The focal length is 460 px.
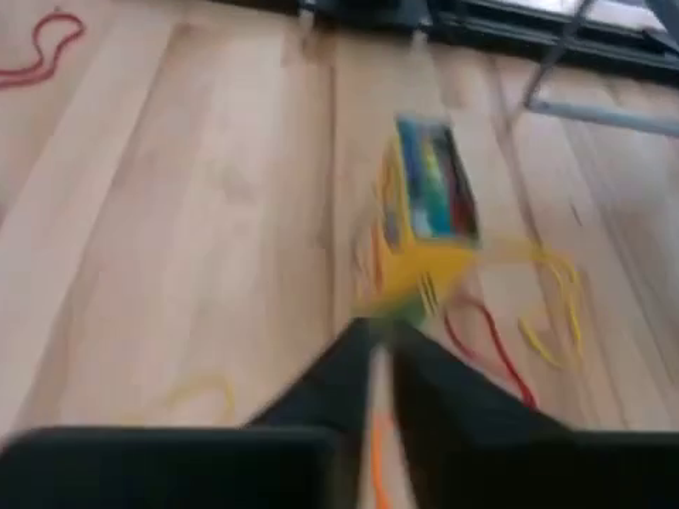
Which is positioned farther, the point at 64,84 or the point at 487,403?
the point at 64,84

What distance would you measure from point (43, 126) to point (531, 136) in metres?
0.368

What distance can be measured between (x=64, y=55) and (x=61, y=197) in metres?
0.140

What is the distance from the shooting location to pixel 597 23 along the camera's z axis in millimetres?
496

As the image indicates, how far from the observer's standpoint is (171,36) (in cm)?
37.7

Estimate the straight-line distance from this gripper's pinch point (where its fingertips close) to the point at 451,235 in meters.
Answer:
0.076

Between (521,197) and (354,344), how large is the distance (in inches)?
11.53

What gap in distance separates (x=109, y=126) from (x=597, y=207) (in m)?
0.360

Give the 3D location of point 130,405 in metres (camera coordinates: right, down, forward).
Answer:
(-0.096, 0.069, 0.210)

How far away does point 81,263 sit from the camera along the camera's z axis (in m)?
0.246

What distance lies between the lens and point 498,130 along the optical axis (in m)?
0.384

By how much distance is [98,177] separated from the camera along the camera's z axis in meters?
0.281

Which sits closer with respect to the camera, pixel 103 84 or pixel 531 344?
pixel 531 344

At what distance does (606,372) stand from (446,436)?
248 mm

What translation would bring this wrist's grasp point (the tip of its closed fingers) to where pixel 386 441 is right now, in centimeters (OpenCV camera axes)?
(1.1, 7.2, 11.1)

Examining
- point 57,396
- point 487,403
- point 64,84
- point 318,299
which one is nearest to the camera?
point 487,403

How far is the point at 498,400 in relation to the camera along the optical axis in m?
0.065

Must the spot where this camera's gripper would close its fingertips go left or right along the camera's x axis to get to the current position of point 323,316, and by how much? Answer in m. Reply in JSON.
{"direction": "left", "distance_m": 0.020}

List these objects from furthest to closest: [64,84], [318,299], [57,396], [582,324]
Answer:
[64,84] → [582,324] → [318,299] → [57,396]

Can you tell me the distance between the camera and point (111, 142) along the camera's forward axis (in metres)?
0.300

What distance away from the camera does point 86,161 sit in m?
0.286

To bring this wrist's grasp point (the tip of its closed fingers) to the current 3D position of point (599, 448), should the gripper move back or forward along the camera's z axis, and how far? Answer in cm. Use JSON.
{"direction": "back", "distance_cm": 7.4}

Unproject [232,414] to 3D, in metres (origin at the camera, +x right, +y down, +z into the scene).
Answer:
(-0.050, 0.076, 0.216)

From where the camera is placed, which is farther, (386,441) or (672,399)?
(672,399)

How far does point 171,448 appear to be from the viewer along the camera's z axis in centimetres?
3.4

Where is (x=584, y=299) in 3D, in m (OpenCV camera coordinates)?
(0.160, 0.029, 0.296)

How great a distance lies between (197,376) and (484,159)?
0.265 metres
